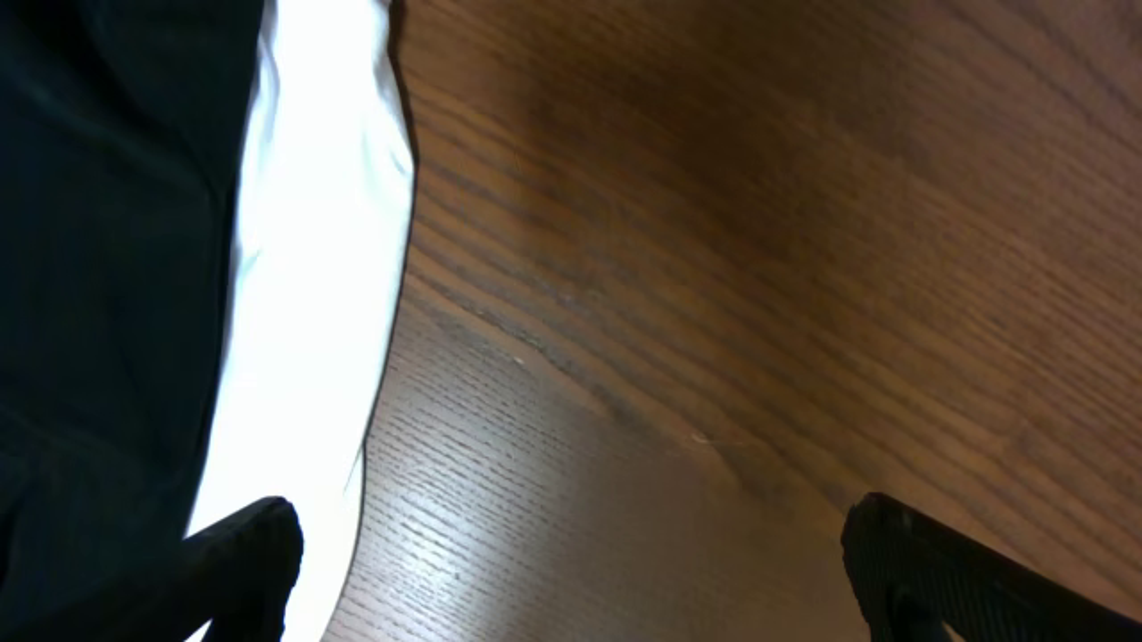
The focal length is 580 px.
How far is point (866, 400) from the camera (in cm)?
23.5
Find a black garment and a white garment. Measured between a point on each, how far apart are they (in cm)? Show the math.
Black garment: at (125, 70), depth ~ 19.3 cm
White garment: at (327, 159), depth ~ 21.0 cm
Gap in the image plane ~ 6.7 cm
Depth gap = 21.0 - 19.3 = 1.7 cm
Distance = sqrt(gap in the image plane**2 + depth gap**2) = sqrt(6.7**2 + 1.7**2) = 6.9 cm
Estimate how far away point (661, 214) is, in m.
0.224
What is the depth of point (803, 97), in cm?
22.1
